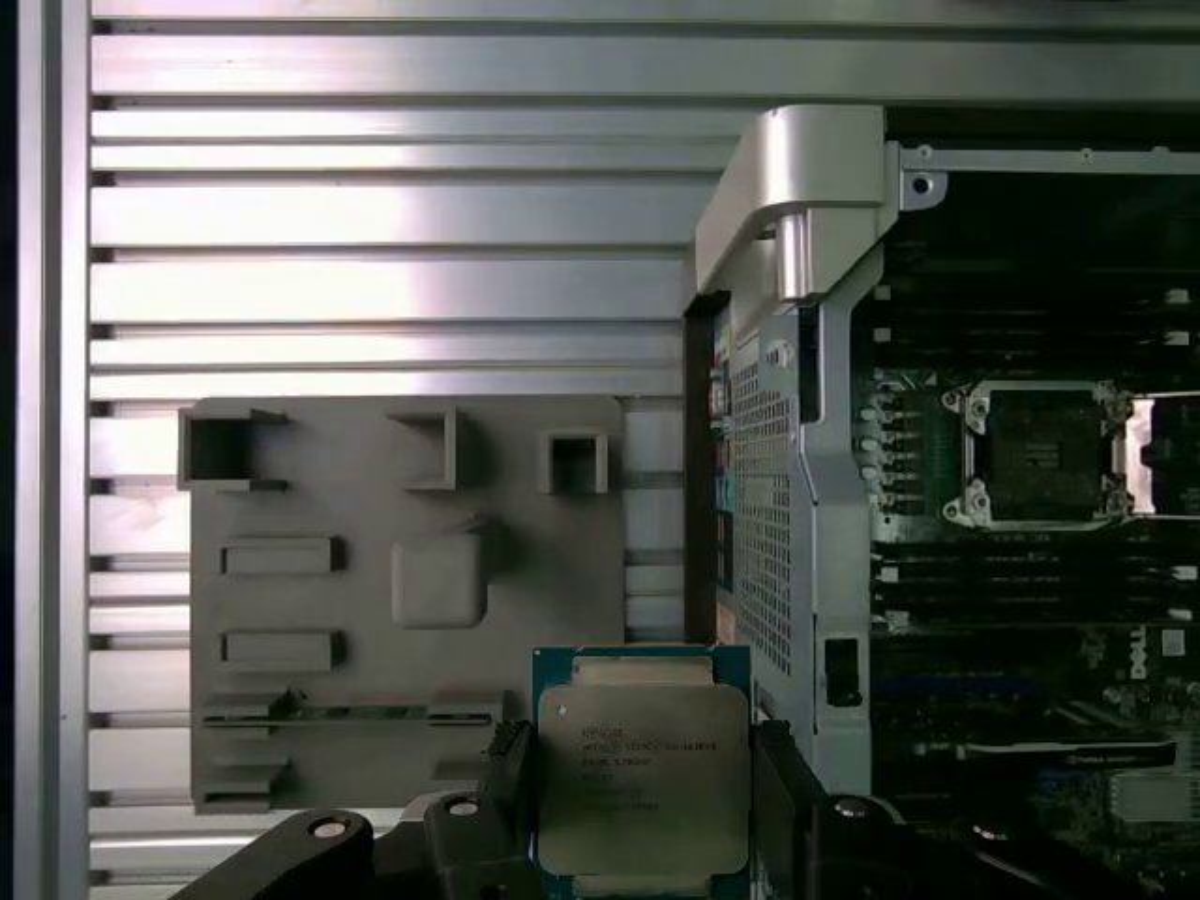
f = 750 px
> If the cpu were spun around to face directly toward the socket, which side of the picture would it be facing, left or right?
Right
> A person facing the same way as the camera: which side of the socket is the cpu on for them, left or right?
Left
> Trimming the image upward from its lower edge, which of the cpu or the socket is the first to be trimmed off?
The cpu
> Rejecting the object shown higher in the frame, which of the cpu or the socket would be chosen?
The cpu
